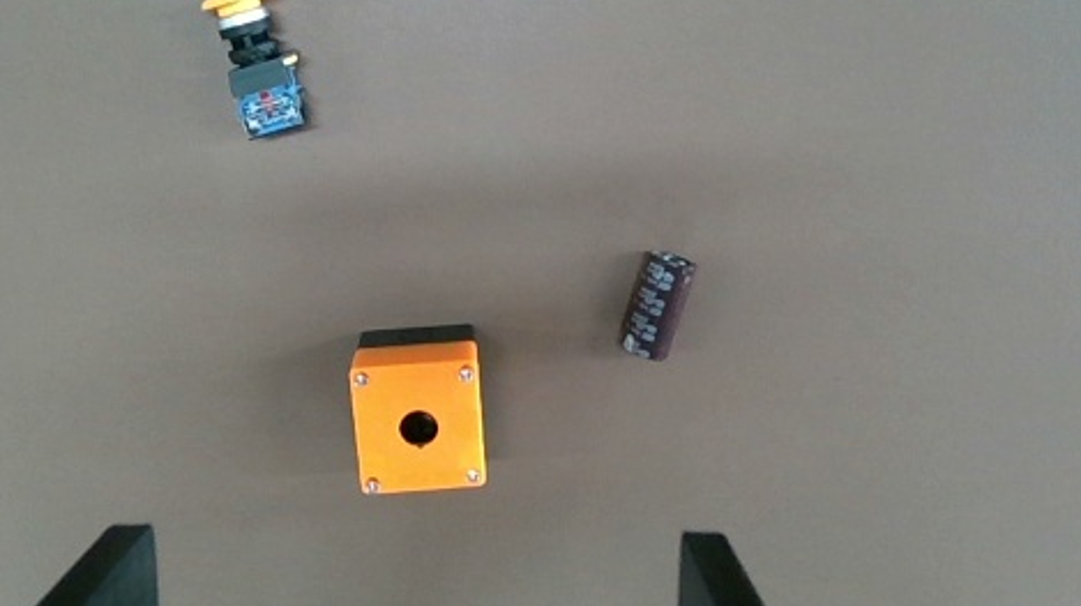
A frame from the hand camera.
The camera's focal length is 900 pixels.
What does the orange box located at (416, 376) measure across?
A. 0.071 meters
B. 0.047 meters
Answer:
A.
